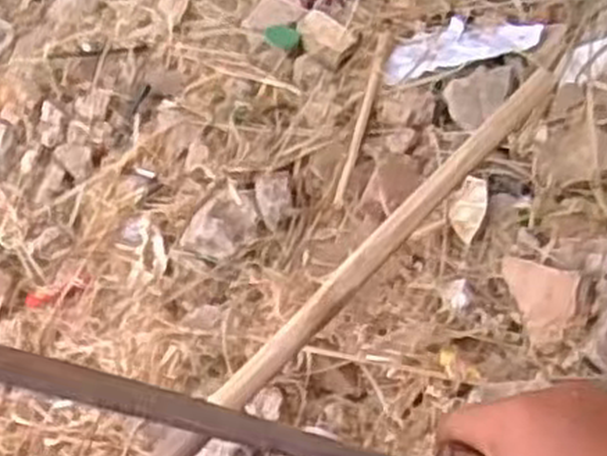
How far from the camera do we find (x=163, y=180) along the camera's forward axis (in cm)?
103.1

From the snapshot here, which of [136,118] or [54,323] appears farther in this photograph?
[136,118]

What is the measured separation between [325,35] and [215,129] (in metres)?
0.185

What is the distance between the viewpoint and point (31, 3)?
128.6cm

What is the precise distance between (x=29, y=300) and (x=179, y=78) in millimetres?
330

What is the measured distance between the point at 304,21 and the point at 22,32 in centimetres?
37.0

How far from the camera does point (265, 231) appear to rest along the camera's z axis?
0.969 metres

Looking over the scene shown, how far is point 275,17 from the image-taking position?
1165 millimetres

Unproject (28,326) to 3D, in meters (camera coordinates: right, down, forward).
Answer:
(-0.270, 0.097, 0.949)

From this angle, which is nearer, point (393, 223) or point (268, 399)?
point (393, 223)

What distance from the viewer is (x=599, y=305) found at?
33.39 inches

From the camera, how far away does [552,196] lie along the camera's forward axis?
3.121 feet

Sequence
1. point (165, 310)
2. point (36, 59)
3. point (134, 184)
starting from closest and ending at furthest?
point (165, 310)
point (134, 184)
point (36, 59)

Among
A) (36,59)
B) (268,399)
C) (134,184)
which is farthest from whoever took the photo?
(36,59)

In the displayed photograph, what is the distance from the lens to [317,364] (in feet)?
2.815

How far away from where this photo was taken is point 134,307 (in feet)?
3.068

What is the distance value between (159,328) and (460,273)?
29.2cm

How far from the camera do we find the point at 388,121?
40.91 inches

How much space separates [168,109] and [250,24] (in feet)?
0.520

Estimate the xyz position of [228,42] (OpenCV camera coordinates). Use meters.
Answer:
(-0.091, -0.225, 1.168)

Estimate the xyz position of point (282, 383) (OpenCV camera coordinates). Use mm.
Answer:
(-19, 138, 848)

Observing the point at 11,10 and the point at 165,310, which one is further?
the point at 11,10

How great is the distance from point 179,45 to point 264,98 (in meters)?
0.151
